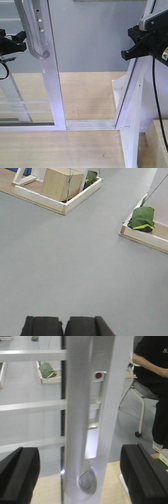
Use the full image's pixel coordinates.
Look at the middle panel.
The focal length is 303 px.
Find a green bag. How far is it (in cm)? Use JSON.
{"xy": [142, 218], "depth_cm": 257.2}
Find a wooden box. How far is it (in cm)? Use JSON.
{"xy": [62, 183], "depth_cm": 270.2}
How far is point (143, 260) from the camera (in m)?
2.34
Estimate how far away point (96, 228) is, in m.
2.64
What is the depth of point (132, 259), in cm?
230.5
